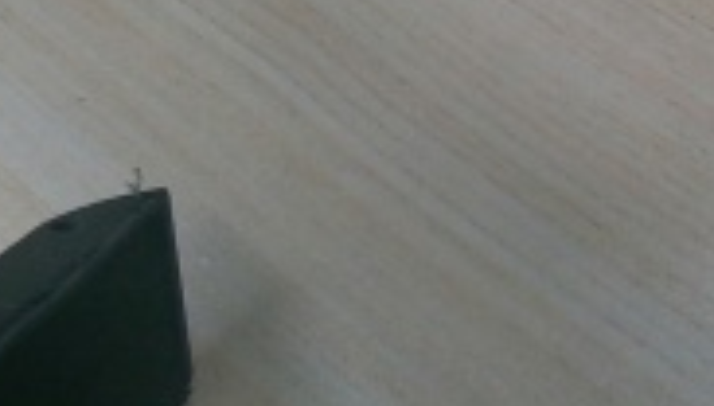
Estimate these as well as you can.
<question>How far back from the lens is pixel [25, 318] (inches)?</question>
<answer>2.6</answer>
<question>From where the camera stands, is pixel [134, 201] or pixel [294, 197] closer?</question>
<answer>pixel [134, 201]</answer>
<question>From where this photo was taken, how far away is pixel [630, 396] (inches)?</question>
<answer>3.7</answer>
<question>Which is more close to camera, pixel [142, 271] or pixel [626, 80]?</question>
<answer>pixel [142, 271]</answer>
